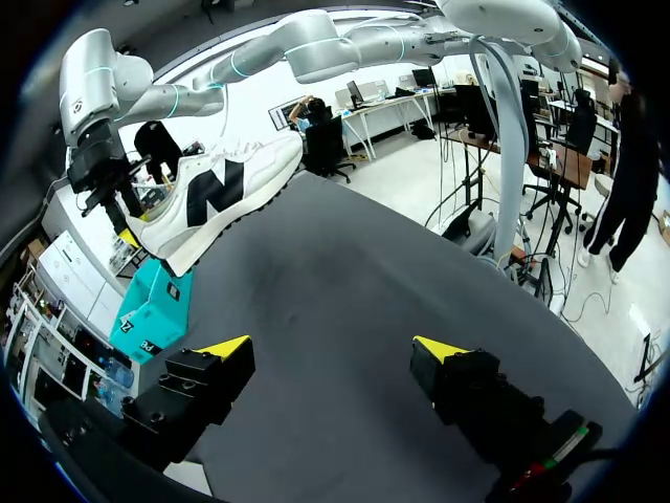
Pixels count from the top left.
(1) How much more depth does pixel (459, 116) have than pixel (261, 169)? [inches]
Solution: 104.4 inches
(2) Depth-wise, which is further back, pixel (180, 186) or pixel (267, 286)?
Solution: pixel (267, 286)
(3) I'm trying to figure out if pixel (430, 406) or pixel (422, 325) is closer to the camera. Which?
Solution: pixel (430, 406)
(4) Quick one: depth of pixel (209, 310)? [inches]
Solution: 21.7 inches
